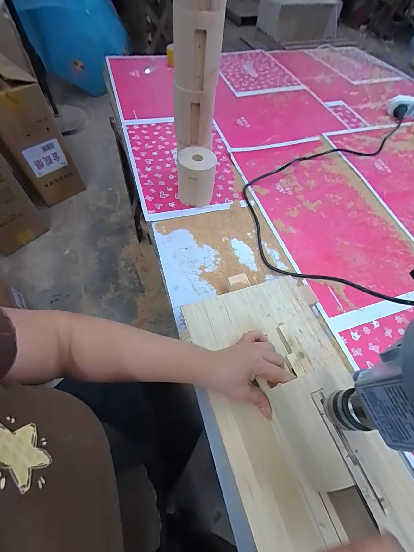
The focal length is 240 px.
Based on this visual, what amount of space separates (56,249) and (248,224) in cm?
117.5

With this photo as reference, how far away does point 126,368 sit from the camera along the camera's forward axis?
0.951 ft

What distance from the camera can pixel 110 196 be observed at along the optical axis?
4.885ft

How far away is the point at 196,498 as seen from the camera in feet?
2.719

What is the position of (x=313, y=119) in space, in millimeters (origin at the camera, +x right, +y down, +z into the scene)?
(349, -512, 792)

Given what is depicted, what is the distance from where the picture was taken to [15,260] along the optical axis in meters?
1.255

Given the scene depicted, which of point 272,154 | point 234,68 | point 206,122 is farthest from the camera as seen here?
point 234,68

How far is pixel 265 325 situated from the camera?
0.393 meters

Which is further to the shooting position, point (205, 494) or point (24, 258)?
point (24, 258)

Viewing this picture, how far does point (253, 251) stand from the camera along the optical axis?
0.511 m

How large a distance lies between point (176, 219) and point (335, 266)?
355mm

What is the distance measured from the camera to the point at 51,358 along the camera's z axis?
26.1cm

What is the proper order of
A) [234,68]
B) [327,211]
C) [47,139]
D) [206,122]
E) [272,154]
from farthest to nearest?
[47,139] → [234,68] → [272,154] → [327,211] → [206,122]

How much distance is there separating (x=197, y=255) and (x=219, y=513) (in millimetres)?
889

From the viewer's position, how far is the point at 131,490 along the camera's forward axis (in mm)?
301

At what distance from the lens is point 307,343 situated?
0.382 m

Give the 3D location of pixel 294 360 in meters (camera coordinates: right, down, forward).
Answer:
(0.128, 0.124, 0.355)

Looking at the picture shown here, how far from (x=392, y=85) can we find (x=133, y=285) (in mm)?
1443

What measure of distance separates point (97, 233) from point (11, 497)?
4.613ft

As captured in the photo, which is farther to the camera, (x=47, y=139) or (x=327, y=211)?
(x=47, y=139)

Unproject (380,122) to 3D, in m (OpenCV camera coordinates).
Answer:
(0.604, -0.536, 0.841)

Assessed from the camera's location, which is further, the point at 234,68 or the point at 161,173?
the point at 234,68

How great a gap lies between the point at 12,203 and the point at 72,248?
32.3 cm
